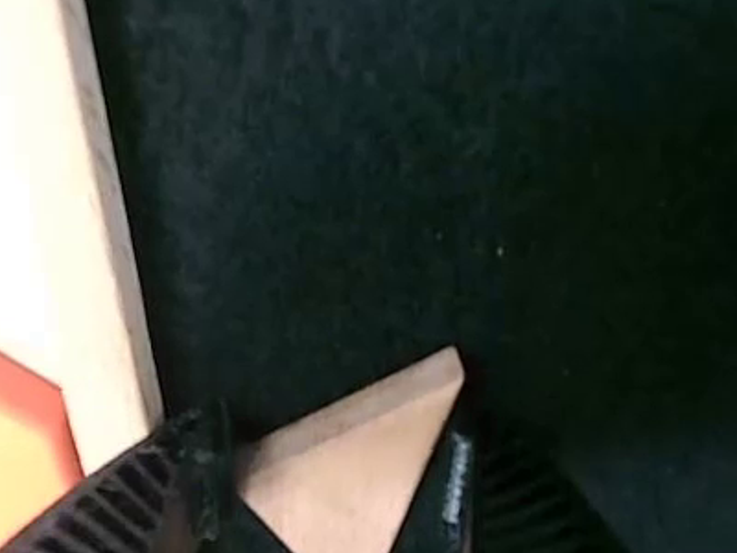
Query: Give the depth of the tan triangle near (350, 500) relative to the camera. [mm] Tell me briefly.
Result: 119 mm.
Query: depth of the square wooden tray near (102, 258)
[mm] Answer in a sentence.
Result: It's about 95 mm away.
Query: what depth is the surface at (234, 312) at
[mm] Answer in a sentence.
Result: The camera is 107 mm from the surface at (234, 312).
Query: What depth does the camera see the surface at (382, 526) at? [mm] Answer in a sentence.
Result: That's 122 mm.
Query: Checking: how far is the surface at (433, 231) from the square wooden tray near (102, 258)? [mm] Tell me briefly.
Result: About 39 mm.
